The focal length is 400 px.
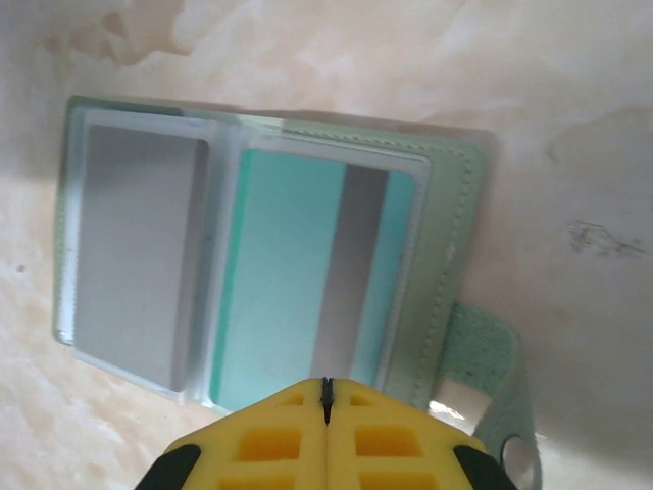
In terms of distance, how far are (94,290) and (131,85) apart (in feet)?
0.266

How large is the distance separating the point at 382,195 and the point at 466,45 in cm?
4.4

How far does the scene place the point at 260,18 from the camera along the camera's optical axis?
126 millimetres

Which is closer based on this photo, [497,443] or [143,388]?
[497,443]

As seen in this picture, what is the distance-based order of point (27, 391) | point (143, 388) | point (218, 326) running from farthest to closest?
1. point (27, 391)
2. point (143, 388)
3. point (218, 326)

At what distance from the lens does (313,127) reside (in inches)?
4.79

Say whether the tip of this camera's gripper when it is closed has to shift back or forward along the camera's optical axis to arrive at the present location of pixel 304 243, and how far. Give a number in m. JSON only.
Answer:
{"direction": "forward", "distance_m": 0.028}

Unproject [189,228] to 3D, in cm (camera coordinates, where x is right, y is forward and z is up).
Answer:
(-4.7, 13.7, 0.7)

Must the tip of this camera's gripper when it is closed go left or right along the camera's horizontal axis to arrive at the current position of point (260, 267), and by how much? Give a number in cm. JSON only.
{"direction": "left", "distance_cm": 2.2}

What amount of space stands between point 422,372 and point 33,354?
187 millimetres

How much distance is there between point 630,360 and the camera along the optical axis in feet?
0.309

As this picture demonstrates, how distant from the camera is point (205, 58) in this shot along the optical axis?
13.6 centimetres

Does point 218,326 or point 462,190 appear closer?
point 462,190

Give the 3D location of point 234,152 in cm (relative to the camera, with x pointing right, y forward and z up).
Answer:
(-3.0, 12.9, 3.1)

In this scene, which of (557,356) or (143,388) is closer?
(557,356)

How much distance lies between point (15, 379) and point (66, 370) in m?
0.042

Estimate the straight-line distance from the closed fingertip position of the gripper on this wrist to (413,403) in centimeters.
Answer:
3.3

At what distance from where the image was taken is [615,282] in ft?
0.309

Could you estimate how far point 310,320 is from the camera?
0.125 meters

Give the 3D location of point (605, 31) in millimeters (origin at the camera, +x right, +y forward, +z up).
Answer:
(63, 90, 50)

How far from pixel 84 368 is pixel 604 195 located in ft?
0.665

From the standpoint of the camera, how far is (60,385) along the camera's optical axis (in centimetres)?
18.5

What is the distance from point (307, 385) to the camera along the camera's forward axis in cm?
8.6

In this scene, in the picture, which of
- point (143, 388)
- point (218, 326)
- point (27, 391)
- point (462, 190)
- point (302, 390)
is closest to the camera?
point (302, 390)

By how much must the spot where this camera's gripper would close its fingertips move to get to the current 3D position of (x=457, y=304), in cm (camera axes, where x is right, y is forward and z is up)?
(3.5, 1.6, 2.0)

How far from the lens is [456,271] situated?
0.109 m

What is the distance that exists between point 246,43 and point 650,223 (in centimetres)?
12.3
